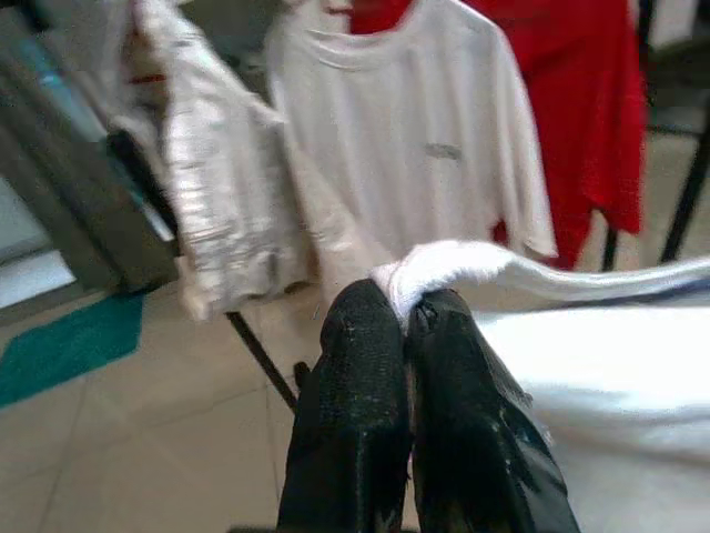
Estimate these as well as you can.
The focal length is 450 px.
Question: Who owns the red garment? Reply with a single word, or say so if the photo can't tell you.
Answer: Unknown

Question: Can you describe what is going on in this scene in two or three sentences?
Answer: A black two-fingered gripper is pinching the edge of a white piece of fabric in the foreground. Behind it, several clothes hang from a rack, including pale ones and a red one. The floor is covered in light tiles, with a green mat lying off to the left.

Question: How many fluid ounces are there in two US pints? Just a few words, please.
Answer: 32 US fluid ounces

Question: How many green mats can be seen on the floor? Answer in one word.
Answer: One

Question: Checking: how far is the garment at column 444, row 267 from the spot at column 438, row 100?
Answer: Somewhere around 48.0 cm.

Question: Quick one: depth of the spot at column 285, row 43?
Answer: Approximately 58.7 cm.

Question: ok so the spot at column 231, row 263 and the garment at column 444, row 267, which one is further away from the camera in this shot
Answer: The spot at column 231, row 263 lies farther out.

Question: distance from camera to the spot at column 486, row 168?
Answer: Estimated at 53.9 cm.

